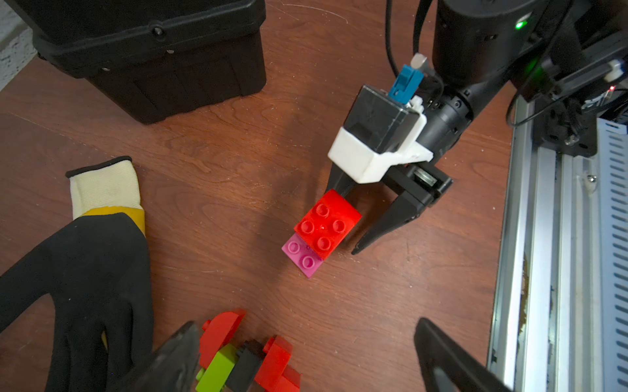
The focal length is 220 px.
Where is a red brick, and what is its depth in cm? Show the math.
Pixel: (327, 224)
Edges: (307, 246), (348, 201)
Apparent size = √((348 - 307)² + (246 - 201)²) = 61 px
Actual size ≈ 4.6 cm
Depth = focal length × actual size / apparent size = 220 × 4.6 / 61 = 16.6 cm
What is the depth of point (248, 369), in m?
0.190
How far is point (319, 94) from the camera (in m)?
0.320
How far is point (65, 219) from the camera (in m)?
0.263
